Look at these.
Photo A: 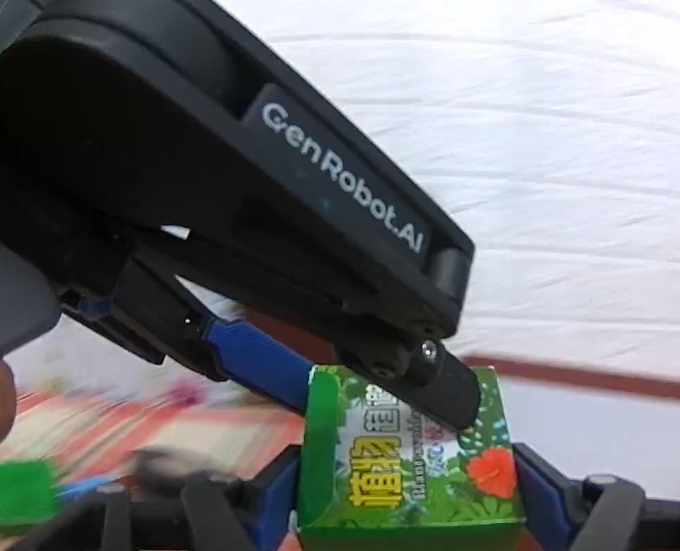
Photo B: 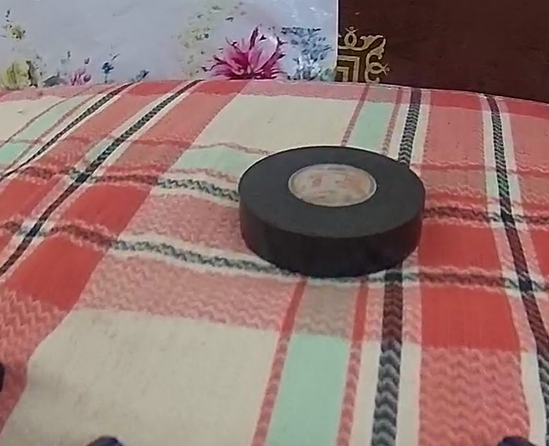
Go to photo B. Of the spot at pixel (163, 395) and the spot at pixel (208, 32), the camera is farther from the spot at pixel (208, 32).
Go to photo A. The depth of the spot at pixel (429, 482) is 11.2 cm.
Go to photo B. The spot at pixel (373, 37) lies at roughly 39.2 cm from the camera.
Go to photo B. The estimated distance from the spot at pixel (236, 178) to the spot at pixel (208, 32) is 18.8 cm.
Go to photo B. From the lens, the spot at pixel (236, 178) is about 26.9 cm away.
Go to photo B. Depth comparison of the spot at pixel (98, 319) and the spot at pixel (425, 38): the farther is the spot at pixel (425, 38).
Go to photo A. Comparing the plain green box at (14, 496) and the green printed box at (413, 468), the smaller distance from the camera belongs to the green printed box.
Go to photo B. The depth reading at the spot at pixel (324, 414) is 15.2 cm.
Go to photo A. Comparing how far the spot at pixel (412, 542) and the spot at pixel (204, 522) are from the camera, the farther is the spot at pixel (412, 542).
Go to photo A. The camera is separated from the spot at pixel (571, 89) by 49.3 cm.
